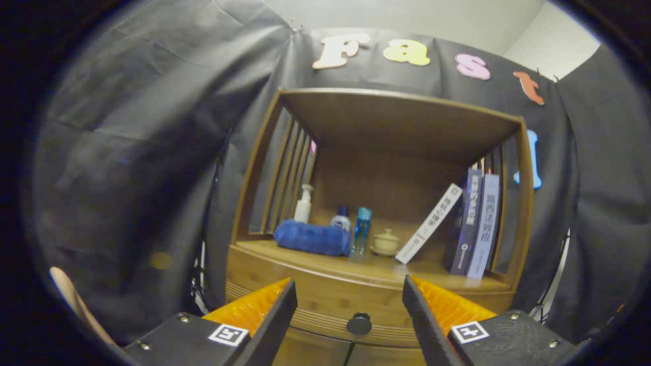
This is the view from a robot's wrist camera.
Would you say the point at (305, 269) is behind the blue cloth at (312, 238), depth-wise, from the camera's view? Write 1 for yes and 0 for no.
0
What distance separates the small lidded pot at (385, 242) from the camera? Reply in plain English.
The small lidded pot at (385, 242) is at a depth of 53.3 cm.
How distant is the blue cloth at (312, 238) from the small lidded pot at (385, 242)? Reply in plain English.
Measured in 3D, the distance from the small lidded pot at (385, 242) to the blue cloth at (312, 238) is 21.5 cm.
